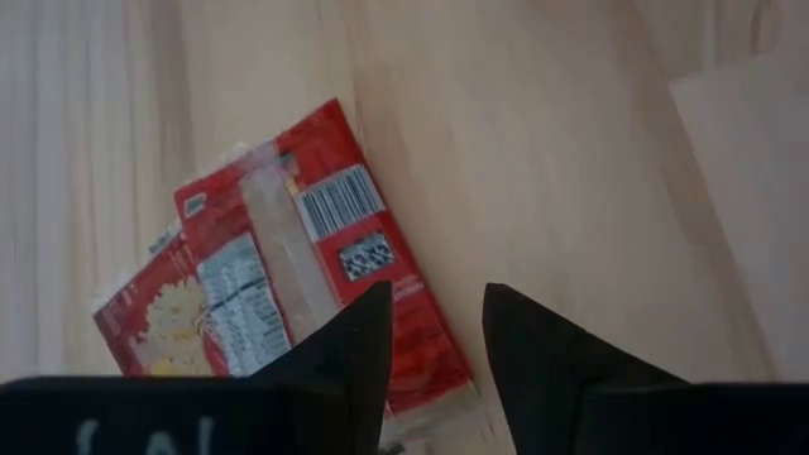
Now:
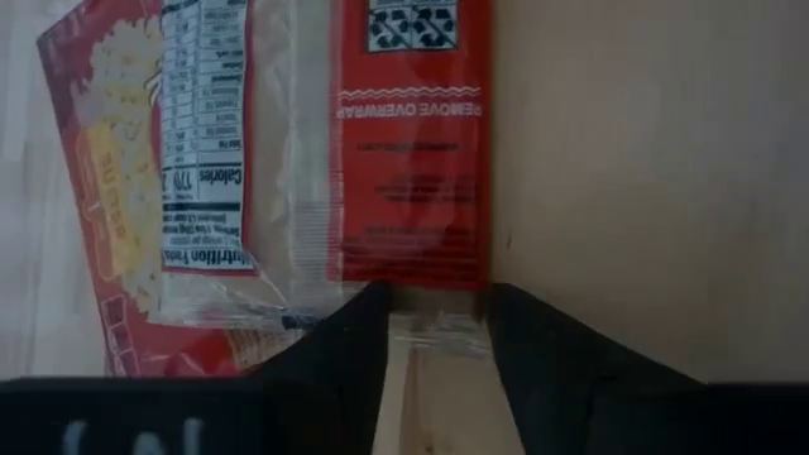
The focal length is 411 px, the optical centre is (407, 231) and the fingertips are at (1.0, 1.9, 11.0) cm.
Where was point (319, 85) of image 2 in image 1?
[328, 307]
